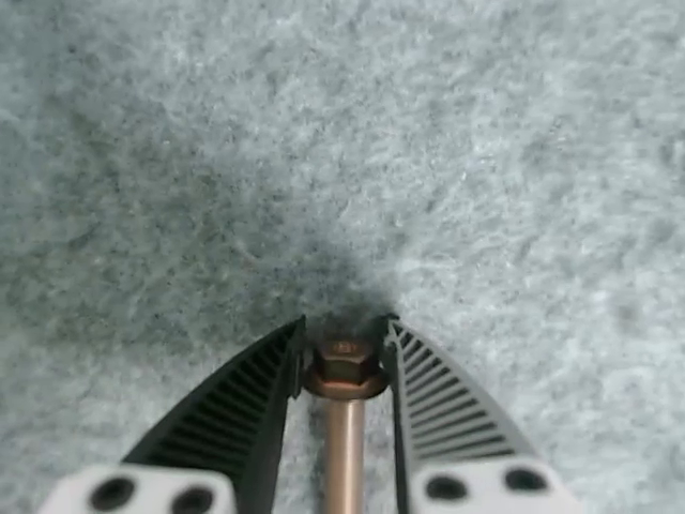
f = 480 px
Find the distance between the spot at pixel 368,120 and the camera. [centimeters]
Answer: ~9.9cm.
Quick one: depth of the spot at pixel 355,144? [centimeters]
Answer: ~10.0cm.
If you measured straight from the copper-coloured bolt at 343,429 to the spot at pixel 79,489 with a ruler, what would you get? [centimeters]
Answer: ~5.0cm.
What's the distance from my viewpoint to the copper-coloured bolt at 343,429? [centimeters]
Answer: ~10.3cm.
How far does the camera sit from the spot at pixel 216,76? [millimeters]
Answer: ~99mm.
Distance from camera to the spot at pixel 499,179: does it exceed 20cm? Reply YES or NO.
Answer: NO.
